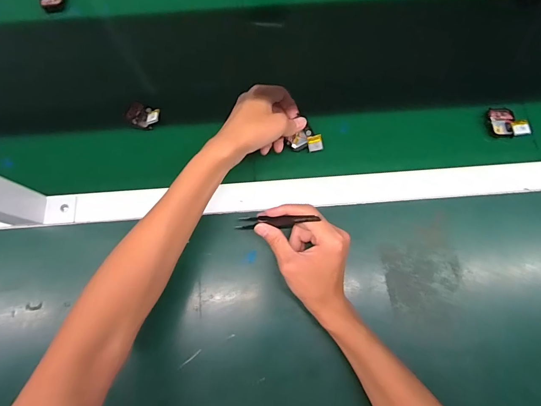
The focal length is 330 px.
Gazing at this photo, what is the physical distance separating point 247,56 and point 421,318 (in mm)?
761

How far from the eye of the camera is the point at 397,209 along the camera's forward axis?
0.449 meters

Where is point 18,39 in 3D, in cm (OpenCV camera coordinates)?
(-39.4, -25.5, 51.9)

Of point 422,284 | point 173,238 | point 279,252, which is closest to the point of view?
point 173,238

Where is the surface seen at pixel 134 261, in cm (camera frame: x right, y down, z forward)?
(-12.7, 5.4, 31.0)

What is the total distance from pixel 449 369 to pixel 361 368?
0.136 m

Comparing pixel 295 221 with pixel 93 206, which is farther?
pixel 93 206

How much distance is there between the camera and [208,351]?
1.321 feet

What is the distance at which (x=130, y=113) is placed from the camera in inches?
18.91

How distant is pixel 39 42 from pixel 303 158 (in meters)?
0.471

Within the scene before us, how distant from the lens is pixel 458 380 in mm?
411

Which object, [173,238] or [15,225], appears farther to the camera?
[15,225]

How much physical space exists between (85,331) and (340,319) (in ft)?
0.809

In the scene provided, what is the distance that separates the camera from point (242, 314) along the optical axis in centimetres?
41.3

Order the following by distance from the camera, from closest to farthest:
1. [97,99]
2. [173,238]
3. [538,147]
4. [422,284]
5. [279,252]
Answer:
[173,238]
[279,252]
[422,284]
[538,147]
[97,99]

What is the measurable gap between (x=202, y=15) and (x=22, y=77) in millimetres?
414

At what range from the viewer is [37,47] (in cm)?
54.0

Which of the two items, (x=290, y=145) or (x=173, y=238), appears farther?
(x=290, y=145)

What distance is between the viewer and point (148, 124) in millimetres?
474

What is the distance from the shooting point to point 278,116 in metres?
0.392

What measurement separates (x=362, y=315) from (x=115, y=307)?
0.946 ft

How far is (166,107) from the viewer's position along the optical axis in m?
0.839

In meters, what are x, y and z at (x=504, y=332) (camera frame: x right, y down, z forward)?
(0.295, 0.163, 0.417)
